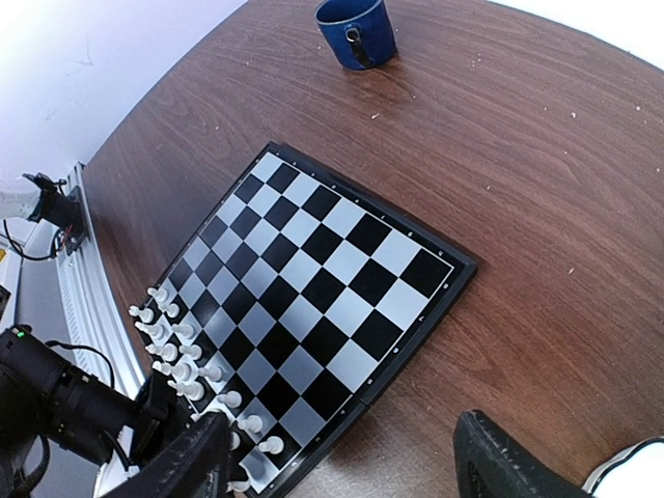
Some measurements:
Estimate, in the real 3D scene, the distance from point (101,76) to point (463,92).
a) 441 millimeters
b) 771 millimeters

b

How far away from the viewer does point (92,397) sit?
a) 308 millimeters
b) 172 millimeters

b

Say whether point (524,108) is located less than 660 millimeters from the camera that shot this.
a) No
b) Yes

b

